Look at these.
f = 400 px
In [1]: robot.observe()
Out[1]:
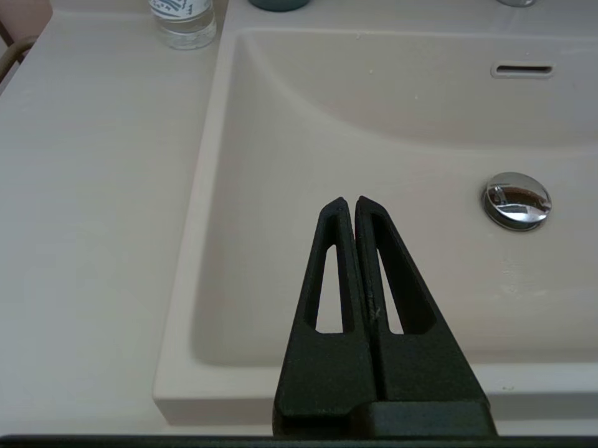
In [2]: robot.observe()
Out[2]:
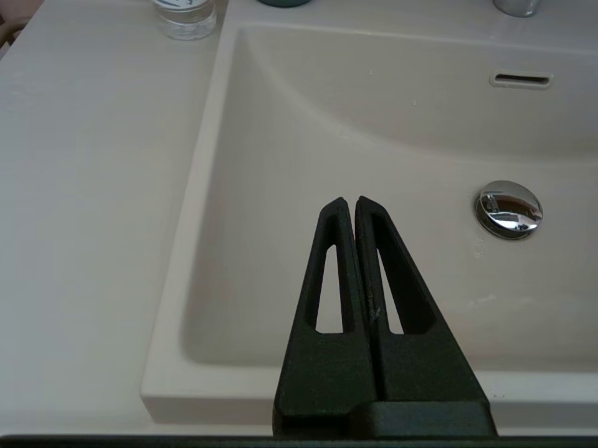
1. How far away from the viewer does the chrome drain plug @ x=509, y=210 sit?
0.429 metres
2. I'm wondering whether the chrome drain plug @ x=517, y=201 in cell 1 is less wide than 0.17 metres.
yes
